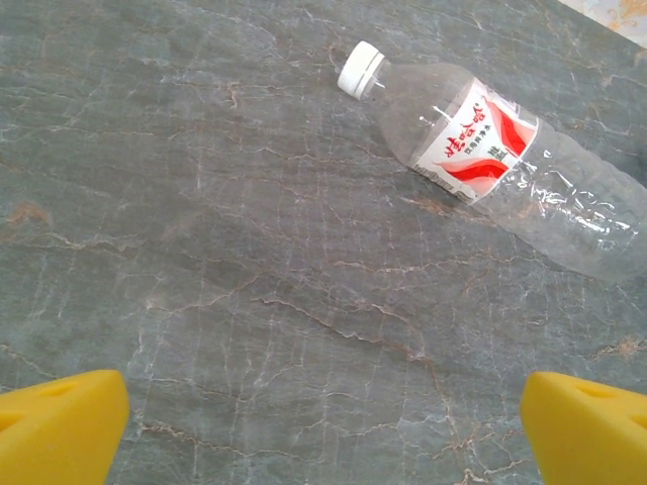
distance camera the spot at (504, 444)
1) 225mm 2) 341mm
1

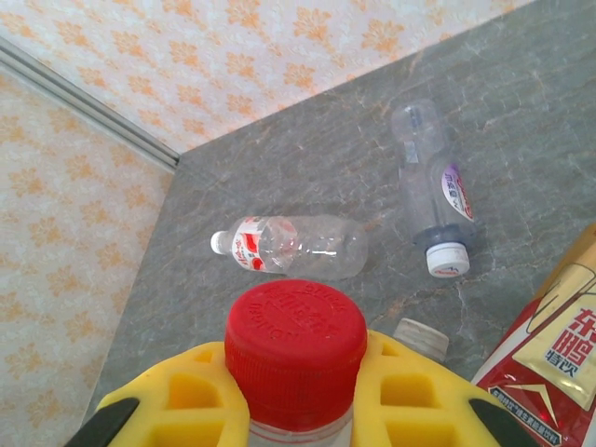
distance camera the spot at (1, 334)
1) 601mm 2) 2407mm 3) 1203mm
1

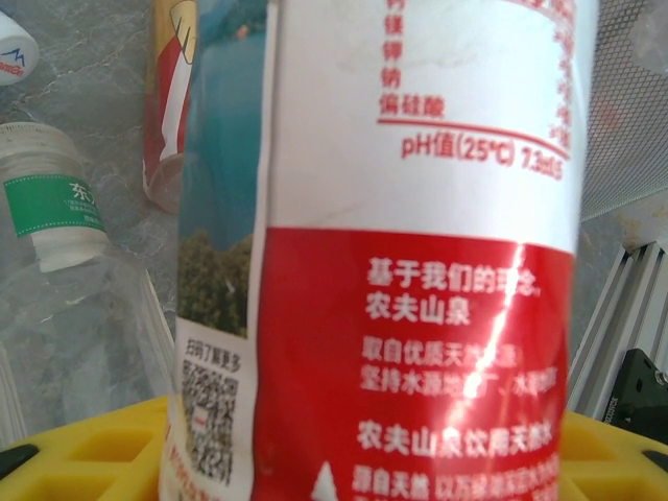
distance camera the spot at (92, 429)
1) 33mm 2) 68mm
2

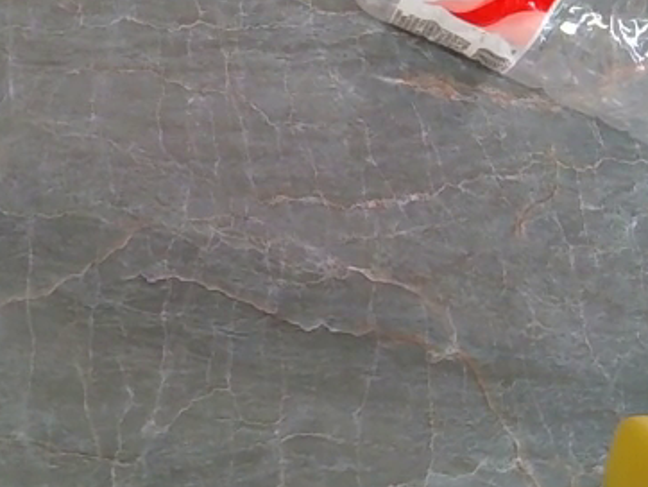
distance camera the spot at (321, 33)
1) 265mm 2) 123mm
1

